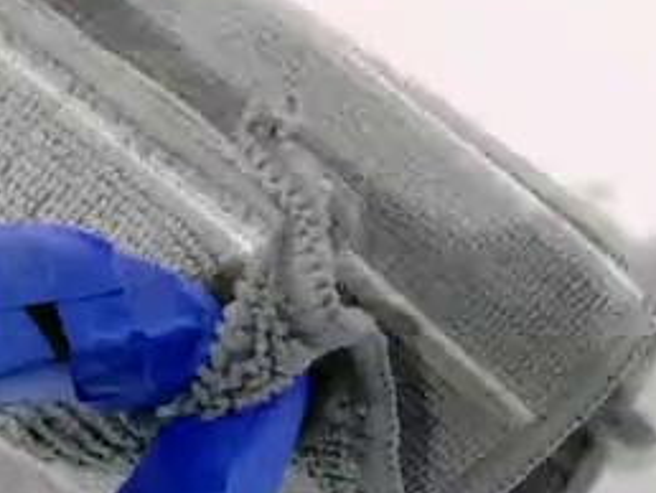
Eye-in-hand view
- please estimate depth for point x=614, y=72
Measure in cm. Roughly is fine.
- ~18 cm
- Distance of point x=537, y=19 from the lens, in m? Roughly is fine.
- ~0.18 m
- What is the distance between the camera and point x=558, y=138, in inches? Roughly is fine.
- ~7 in
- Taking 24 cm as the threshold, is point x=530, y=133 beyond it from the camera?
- no
